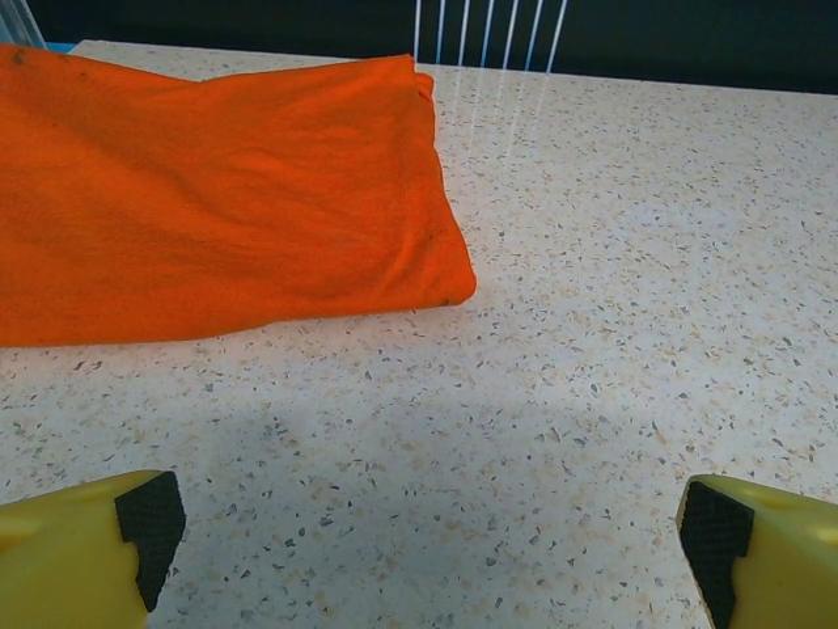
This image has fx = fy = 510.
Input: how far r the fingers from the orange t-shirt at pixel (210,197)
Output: 19.7 centimetres
